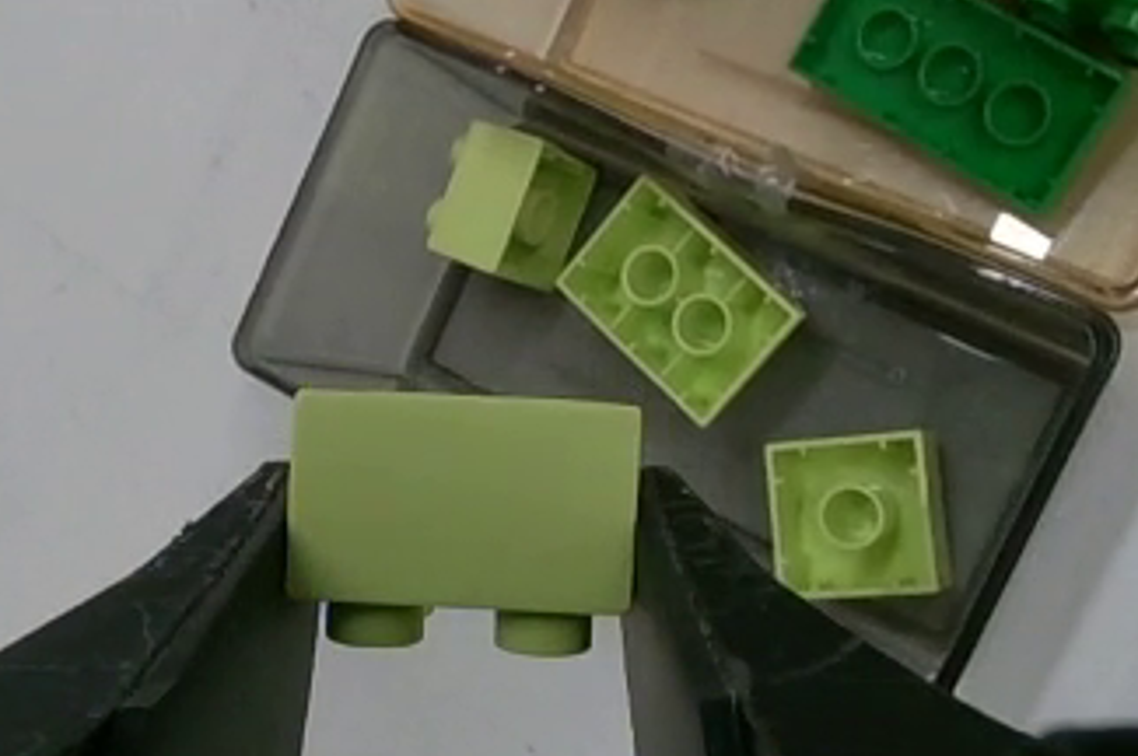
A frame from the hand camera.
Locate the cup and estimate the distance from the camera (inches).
I can't tell, because I don't see any cup.

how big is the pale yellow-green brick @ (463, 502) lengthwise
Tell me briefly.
Around 1.2 in long.

